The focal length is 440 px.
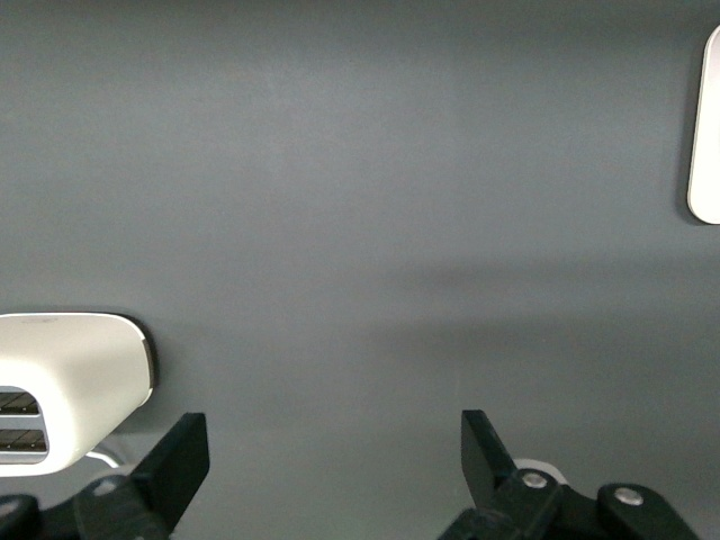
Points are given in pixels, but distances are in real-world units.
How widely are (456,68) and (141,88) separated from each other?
14.21 inches

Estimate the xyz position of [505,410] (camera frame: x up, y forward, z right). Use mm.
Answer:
(-178, 571, 187)

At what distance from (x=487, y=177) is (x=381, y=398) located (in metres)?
0.310

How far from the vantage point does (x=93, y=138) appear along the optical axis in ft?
1.695

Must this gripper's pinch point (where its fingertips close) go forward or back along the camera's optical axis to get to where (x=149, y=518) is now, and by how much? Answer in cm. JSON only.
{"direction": "back", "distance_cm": 7.7}

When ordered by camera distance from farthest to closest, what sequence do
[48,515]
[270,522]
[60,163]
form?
[270,522], [60,163], [48,515]

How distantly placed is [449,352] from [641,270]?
25.1cm

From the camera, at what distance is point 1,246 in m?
0.554

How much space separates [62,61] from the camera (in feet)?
1.634

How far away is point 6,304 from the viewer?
572mm

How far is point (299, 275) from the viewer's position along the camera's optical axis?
543 millimetres

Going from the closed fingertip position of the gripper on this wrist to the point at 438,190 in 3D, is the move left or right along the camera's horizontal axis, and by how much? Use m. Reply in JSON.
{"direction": "right", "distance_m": 0.098}

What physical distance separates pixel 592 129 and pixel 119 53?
54.4 centimetres

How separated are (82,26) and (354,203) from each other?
14.37 inches

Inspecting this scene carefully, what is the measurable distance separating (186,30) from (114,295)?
334mm

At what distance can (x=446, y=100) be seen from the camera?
0.488m

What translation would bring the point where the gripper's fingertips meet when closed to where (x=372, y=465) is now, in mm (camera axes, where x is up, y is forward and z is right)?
(-201, 436, 23)

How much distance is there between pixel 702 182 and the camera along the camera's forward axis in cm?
49.1

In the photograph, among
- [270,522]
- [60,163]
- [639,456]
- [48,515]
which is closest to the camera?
[48,515]

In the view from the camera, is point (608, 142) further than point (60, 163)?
No

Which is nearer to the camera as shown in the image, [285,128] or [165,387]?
[285,128]

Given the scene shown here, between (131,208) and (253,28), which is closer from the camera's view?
(253,28)

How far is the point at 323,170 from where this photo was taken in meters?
0.512

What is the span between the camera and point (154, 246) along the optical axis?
21.41 inches

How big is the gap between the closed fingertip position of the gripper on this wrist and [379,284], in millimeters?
381

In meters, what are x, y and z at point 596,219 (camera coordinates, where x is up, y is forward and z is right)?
(0.065, 0.510, 0.275)

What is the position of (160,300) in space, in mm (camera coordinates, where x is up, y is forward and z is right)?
(-34, 560, -262)
